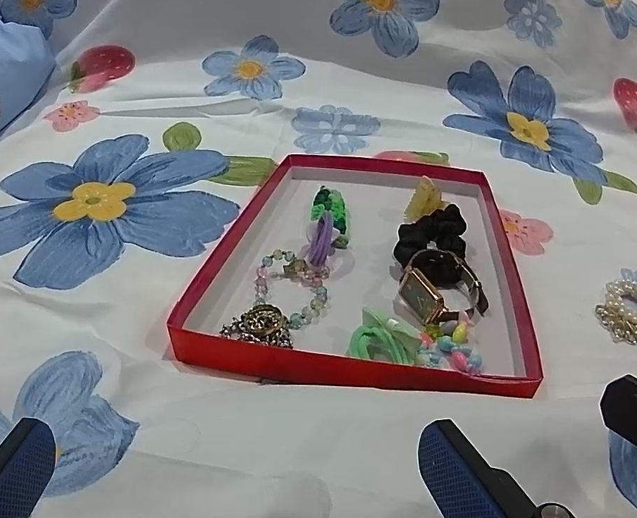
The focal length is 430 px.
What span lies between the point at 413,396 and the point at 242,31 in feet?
1.937

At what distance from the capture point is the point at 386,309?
0.294m

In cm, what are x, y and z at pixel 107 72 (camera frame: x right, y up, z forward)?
(-32.1, 30.8, 59.2)

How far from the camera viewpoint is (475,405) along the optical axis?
0.608ft

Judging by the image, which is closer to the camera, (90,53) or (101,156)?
(101,156)

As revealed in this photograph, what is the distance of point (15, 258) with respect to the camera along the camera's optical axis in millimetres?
303

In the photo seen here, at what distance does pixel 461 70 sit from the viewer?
24.27 inches

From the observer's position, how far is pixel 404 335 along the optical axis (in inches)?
9.84

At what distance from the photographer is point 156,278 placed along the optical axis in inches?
11.68

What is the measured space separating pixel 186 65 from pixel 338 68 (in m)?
0.229

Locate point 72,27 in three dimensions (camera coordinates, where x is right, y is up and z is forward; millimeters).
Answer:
(-386, 404, 568)

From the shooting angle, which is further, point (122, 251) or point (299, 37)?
point (299, 37)

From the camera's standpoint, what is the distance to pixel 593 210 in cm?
44.7

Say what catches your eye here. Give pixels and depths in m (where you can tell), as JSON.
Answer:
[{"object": "pearl bracelet", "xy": [627, 311]}, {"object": "bead bracelet", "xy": [293, 286]}, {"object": "watch", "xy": [426, 294], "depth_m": 0.272}, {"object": "black scrunchie", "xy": [430, 232], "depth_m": 0.342}, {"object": "shallow red tray", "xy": [352, 370], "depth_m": 0.217}]

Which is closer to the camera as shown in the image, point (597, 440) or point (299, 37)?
point (597, 440)

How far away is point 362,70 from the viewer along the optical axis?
61.6 centimetres

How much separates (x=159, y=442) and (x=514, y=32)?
2.483ft

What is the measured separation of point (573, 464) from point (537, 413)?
1.28 inches
